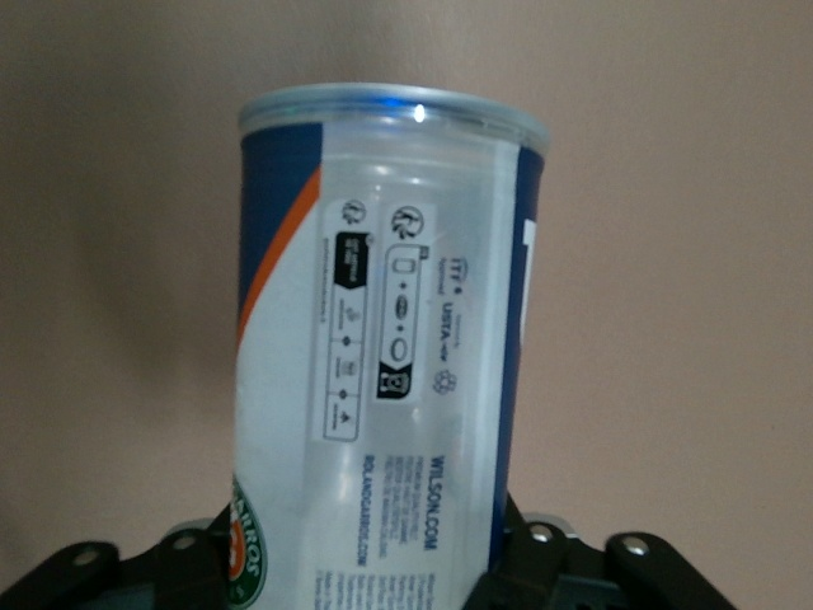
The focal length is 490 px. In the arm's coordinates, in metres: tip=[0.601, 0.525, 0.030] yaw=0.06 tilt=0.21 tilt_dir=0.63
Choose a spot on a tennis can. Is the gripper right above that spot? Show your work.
Tennis can: pixel (394, 319)
Going straight down, the gripper lands at: (377, 485)
Offset right in the picture ≈ -0.004 m
Offset up in the picture ≈ 0.057 m
Picture right, in the arm's axes = (cos(yaw), sin(yaw)) = (cos(0.06), sin(0.06)) = (0.998, 0.060)
Picture up, in the arm's axes = (-sin(yaw), cos(yaw)) = (-0.060, 0.998)
Move = offset right × picture right + offset up × picture up = -0.004 × (0.998, 0.060) + 0.057 × (-0.060, 0.998) = (-0.007, 0.057) m
Target = tip + move = (0.601, 0.525) + (-0.007, 0.057) = (0.594, 0.582) m
Distance to move = √((-0.007)² + 0.057²) = 0.057 m
Lined up (within 0.02 m)? 0.057 ≥ 0.02, so no
